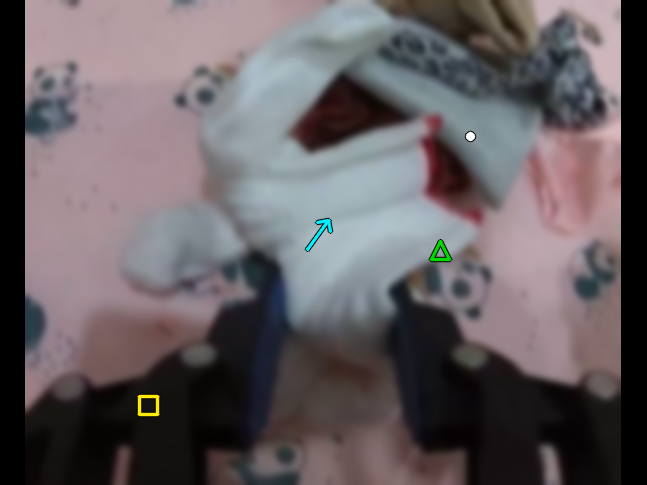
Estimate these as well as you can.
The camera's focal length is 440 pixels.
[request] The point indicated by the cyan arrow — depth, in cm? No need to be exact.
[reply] 11cm.
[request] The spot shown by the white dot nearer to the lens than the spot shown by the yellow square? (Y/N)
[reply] N.
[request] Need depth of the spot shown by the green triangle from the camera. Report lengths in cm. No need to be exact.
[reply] 12cm.
